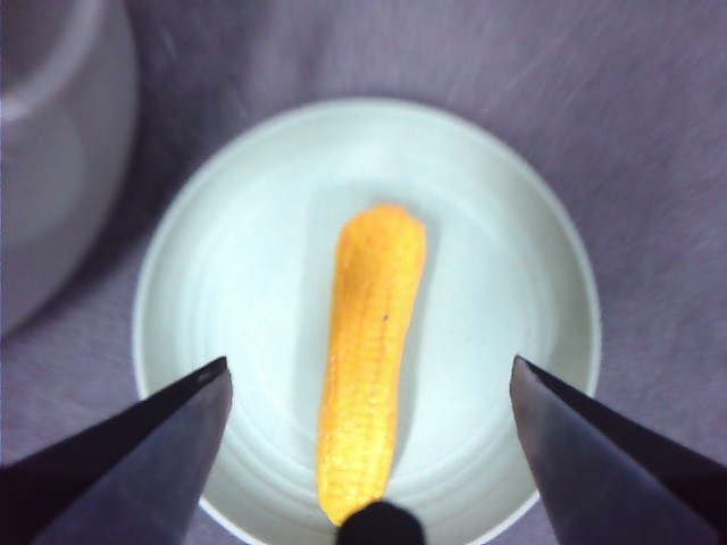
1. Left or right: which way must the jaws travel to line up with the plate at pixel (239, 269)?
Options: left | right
left
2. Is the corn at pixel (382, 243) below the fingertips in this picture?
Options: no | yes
no
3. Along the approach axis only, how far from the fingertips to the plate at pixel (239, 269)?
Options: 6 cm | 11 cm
11 cm
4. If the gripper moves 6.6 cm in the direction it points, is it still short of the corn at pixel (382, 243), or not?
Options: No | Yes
Yes
